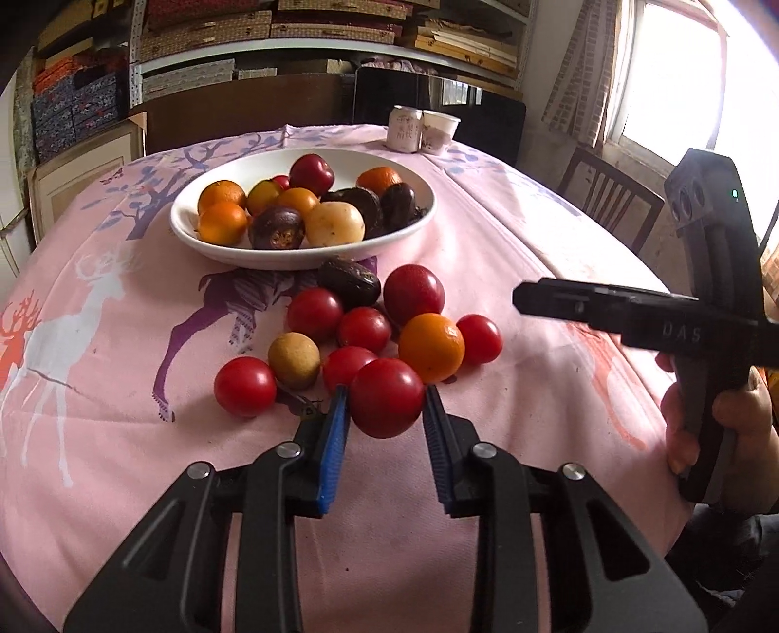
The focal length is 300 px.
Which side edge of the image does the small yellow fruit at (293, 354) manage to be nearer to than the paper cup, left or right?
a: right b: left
b
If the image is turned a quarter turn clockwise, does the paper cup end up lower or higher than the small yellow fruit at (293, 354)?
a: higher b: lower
b
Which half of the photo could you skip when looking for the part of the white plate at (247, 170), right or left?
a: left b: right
b
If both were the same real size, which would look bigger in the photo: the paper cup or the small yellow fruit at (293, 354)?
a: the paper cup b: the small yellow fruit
b
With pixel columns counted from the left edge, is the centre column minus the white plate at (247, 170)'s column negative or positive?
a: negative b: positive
b
